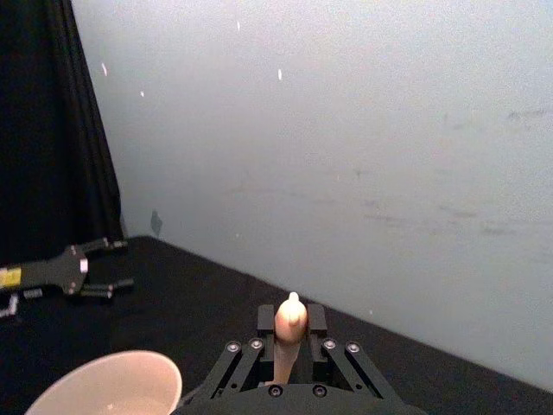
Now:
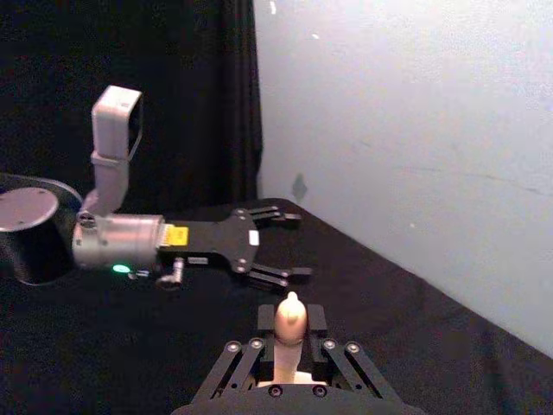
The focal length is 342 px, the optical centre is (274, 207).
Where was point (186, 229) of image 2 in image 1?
[19, 270]
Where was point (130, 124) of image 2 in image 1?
out of view
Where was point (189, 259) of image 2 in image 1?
[25, 294]
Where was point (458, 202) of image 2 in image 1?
[259, 212]
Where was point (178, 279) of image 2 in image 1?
[13, 312]
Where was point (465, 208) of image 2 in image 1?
[264, 215]
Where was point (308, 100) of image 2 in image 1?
[148, 146]
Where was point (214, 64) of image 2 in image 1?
[56, 120]
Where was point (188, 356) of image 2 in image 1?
[40, 383]
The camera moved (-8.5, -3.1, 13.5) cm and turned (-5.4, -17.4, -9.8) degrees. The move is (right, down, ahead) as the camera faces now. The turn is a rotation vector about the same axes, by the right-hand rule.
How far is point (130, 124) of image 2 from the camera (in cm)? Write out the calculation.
In image 1: out of view, so can't triangulate
Depth by eye ≈ 23.5 cm
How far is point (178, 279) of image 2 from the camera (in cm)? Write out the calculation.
In image 1: (13, 312)
Lens distortion: small
Corrected for the turn = (13, 312) rotated by (5.4, 17.4, 9.8) degrees = (144, 234)
Disparity in y = 234 − 279 = -45 px
Pixels from centre = 234 − 207 = 27 px
Depth = (focal length × move down − pixels from centre × move ahead) ÷ disparity = (342 × (-3.1) − 27 × 13.5) ÷ (-45) = (-1060.2 − 364.5) ÷ (-45) = -1424.7 ÷ (-45) = 31.7 cm
